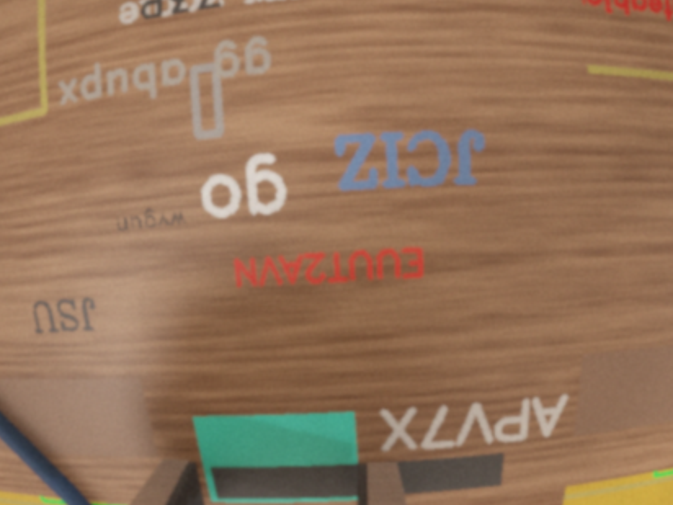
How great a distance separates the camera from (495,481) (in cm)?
12.6

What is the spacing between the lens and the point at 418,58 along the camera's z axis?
10.7cm

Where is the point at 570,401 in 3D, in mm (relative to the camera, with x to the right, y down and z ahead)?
(58, 36, 120)

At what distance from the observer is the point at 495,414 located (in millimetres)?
122

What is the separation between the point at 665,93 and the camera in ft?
0.344

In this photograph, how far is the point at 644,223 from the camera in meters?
0.111

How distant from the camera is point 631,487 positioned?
0.411ft

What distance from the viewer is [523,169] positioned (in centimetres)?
11.0

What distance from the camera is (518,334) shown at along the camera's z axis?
118mm

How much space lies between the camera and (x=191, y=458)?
127 mm
